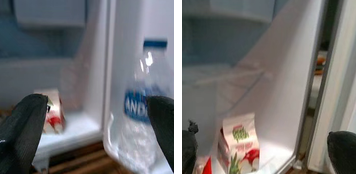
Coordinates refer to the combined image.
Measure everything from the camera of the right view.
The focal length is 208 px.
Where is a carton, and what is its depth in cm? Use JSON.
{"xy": [239, 144], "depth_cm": 38.6}
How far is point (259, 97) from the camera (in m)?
0.521
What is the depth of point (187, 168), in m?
0.086
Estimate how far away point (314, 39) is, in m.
0.414
